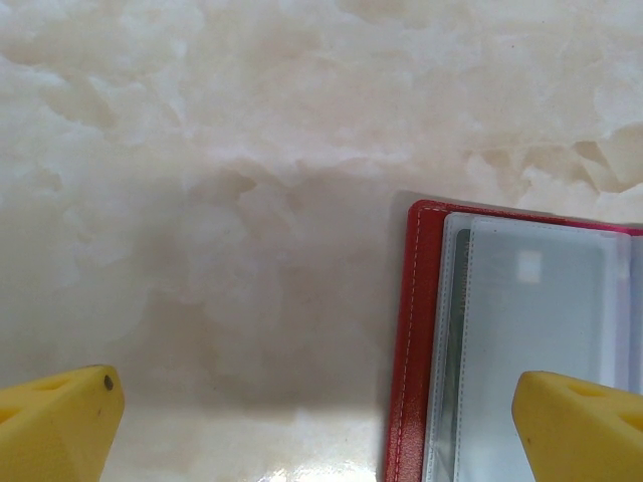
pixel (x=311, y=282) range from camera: 14.0cm
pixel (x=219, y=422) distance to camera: 13.4cm
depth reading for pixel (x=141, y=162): 14.2cm
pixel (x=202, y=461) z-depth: 13.3cm
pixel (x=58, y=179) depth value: 14.0cm
